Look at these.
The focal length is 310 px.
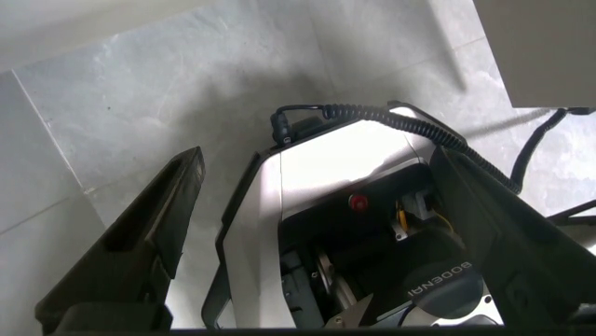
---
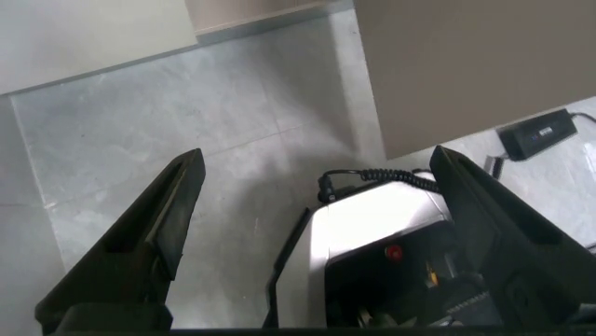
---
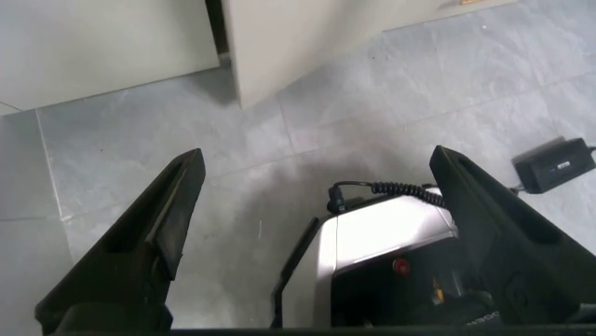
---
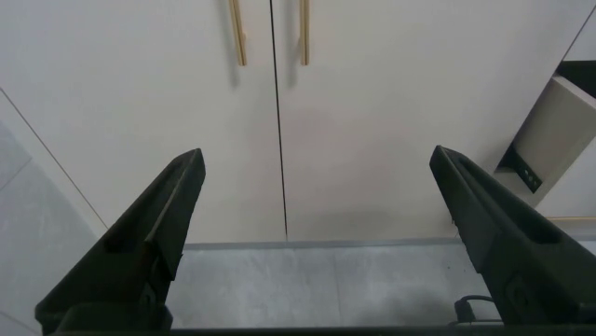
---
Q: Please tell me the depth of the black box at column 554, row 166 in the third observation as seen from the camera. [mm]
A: Around 822 millimetres.
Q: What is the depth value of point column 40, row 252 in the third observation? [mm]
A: Looks like 609 millimetres.
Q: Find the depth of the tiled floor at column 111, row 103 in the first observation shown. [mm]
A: It's roughly 593 millimetres from the lens.
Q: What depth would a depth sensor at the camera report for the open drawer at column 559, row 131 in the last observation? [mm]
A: Its depth is about 453 millimetres.
